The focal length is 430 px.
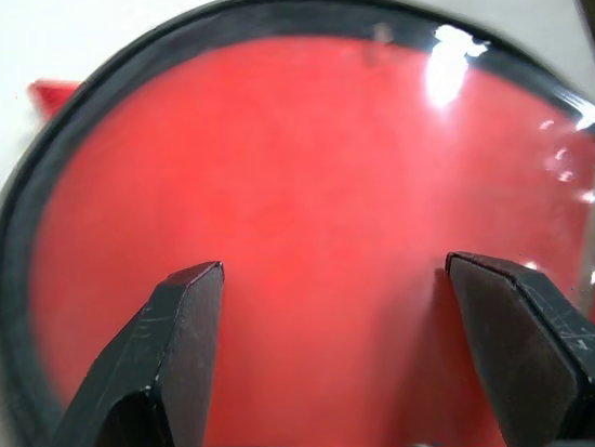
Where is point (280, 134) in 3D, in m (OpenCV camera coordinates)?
(-0.005, -0.028, 0.132)

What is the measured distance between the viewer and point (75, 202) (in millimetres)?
112

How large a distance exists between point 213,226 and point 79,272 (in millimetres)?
35

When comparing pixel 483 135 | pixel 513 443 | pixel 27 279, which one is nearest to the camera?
pixel 513 443

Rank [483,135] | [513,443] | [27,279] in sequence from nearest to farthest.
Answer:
[513,443], [27,279], [483,135]

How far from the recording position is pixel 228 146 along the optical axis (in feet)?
0.423

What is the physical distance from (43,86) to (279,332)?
4.24 inches

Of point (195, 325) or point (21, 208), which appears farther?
point (21, 208)

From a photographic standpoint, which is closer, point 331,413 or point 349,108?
point 331,413

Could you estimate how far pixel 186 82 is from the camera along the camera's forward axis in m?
0.136

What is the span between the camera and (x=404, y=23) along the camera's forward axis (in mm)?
150

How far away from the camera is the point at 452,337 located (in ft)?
0.341

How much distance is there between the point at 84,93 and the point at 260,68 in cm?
5.5

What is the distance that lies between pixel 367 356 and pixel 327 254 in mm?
28

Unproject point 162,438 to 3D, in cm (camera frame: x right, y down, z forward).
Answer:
(-2.0, 3.2, 6.2)

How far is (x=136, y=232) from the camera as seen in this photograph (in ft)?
0.369

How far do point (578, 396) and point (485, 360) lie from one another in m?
0.026

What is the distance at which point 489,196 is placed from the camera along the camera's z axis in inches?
4.94

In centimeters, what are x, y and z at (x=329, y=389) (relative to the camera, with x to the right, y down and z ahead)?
(0.7, 3.8, 9.9)

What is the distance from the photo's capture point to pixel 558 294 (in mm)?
74

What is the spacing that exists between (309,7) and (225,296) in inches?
4.27

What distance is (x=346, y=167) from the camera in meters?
0.128

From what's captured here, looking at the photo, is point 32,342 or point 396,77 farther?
point 396,77
